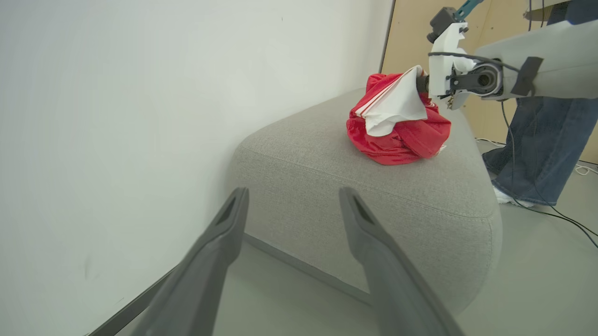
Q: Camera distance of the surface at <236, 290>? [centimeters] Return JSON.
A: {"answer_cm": 53.5}
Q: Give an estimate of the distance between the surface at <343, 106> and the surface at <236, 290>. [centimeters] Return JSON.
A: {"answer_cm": 63.9}
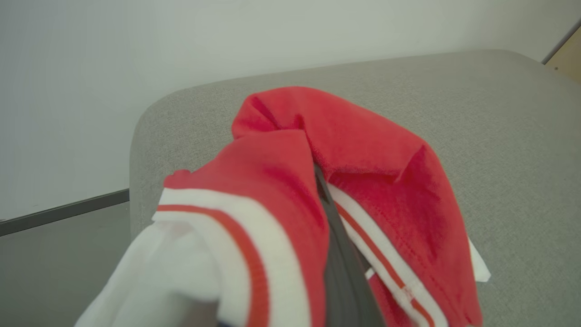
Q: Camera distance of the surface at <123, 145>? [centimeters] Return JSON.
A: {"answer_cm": 45.8}
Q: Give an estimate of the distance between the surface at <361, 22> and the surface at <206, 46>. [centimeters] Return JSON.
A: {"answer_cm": 28.1}
